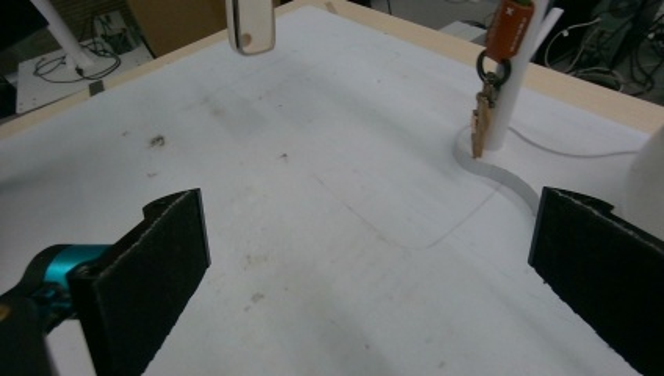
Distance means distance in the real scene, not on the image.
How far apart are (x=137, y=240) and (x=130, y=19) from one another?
2.622 m

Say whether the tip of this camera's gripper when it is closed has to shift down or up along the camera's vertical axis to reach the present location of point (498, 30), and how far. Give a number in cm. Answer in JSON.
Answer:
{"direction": "up", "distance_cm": 10.4}

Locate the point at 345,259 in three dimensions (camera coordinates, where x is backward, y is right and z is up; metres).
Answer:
(-0.252, 0.010, -0.053)

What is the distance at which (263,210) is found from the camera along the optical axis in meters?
0.293

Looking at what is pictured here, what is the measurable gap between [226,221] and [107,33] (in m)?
2.357

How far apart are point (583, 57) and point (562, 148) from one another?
1.466 meters

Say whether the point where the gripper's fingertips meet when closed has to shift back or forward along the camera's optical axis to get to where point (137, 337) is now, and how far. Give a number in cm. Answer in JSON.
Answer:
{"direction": "back", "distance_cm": 4.9}

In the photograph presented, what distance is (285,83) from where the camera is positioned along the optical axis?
427 millimetres

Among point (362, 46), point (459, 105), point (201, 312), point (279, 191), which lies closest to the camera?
point (201, 312)

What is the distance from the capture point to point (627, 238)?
2.58 inches

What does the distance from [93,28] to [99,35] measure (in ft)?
0.257

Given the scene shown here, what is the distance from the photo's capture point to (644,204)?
0.595 ft

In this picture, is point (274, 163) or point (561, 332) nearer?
point (561, 332)

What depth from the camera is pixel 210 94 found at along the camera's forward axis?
0.433m

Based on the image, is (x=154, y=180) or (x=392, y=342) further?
(x=154, y=180)

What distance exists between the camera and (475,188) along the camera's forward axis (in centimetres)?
27.9

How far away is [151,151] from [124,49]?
213.4 cm

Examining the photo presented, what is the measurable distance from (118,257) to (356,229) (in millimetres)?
217

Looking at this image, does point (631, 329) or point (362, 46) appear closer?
point (631, 329)

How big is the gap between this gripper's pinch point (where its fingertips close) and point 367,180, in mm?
190

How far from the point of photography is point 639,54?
1418 mm

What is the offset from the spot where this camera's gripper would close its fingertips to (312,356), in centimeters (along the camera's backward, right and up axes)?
(-9.7, -2.1, -9.8)

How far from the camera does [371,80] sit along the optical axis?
0.407m

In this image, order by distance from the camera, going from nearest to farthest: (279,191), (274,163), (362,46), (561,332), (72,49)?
(561,332), (279,191), (274,163), (362,46), (72,49)

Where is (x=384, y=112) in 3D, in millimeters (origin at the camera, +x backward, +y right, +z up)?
(-364, 56, 80)

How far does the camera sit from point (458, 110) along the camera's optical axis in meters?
0.349

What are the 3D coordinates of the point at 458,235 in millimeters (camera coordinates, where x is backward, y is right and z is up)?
(-253, 94, -36)
